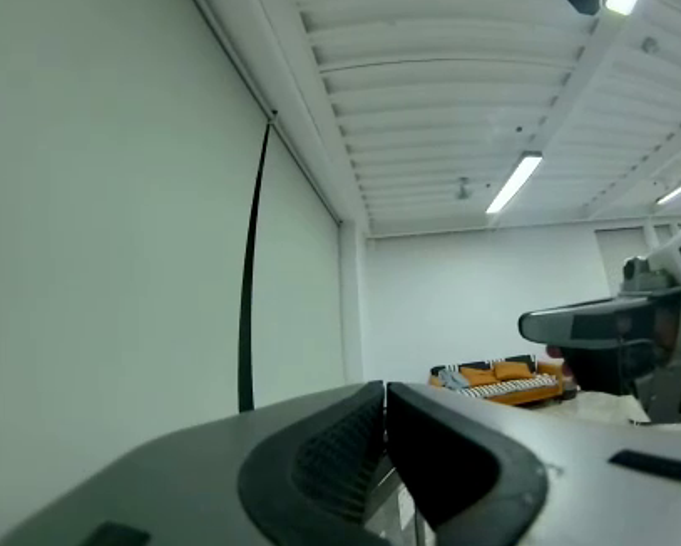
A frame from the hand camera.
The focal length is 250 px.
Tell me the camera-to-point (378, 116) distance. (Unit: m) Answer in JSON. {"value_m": 1.86}
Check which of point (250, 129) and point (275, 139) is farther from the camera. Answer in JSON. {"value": "point (275, 139)"}
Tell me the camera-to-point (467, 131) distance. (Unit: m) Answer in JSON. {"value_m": 1.94}
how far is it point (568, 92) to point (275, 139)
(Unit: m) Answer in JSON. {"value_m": 2.27}
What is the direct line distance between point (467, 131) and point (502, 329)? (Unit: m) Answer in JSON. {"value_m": 2.98}
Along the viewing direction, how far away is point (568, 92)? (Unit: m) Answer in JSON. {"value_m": 1.20}
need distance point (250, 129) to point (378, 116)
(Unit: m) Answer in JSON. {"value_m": 1.12}
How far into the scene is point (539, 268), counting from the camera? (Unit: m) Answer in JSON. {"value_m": 3.41}
